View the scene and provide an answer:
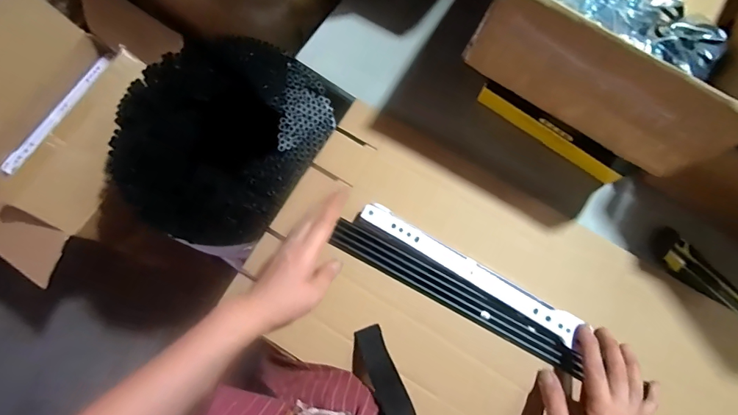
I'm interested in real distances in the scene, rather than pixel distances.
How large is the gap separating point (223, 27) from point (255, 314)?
1.587 ft

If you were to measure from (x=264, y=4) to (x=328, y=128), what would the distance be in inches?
8.87

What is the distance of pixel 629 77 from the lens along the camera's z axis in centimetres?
34.7

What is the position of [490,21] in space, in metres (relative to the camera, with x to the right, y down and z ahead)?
(0.111, -0.169, 0.379)

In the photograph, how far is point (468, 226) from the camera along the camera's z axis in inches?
21.65

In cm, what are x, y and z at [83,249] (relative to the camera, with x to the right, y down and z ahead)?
(-87.2, 12.9, 127.1)

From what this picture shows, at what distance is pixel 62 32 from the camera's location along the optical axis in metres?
0.752

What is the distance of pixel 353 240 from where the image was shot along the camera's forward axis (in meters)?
0.526

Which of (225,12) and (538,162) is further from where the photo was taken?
(225,12)

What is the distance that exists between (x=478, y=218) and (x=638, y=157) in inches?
7.63

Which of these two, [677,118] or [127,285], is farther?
[127,285]

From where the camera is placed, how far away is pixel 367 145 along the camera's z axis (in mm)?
549

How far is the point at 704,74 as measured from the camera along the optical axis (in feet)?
1.478

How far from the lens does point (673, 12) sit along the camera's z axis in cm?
45.9

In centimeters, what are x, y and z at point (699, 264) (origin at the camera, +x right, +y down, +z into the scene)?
(41.0, 7.1, 51.7)

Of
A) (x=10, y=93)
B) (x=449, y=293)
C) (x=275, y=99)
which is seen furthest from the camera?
(x=10, y=93)

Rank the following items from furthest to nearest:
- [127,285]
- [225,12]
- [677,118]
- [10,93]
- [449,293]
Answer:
[127,285], [10,93], [225,12], [449,293], [677,118]

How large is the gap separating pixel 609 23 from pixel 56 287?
5.144 feet

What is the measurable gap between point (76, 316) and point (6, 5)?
3.321ft

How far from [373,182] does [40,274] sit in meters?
0.614

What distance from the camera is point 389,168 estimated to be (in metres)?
0.547

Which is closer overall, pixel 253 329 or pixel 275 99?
pixel 253 329

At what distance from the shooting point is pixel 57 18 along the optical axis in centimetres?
73.7
